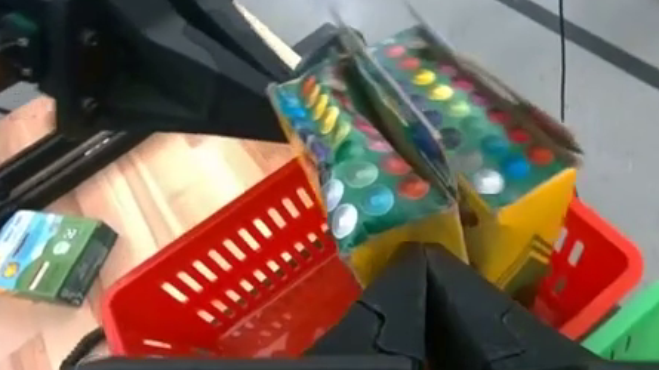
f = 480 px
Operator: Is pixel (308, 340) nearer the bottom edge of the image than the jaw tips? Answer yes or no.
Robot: Yes
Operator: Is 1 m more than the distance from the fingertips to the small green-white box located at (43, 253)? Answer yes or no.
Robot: Yes
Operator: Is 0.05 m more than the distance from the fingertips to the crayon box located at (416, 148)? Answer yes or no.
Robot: Yes
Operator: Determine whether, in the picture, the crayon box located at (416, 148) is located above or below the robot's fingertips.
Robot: Above
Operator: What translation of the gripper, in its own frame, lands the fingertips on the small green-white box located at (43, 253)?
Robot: 0.302 m left, 0.148 m down, 0.262 m forward
